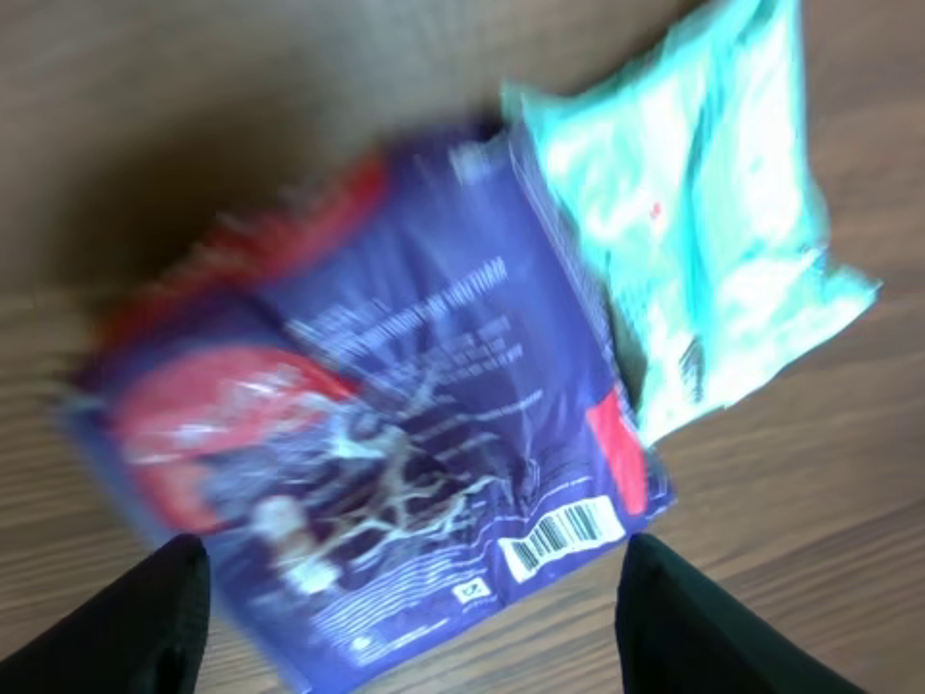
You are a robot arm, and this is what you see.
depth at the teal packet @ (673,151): 15.6 cm
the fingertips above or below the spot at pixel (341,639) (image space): above
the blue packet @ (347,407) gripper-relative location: left 1.1 cm, then up 0.2 cm, then forward 4.3 cm
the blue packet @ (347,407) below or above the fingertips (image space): above
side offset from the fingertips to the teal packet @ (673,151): right 6.8 cm
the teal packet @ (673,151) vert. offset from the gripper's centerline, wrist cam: up 4.8 cm
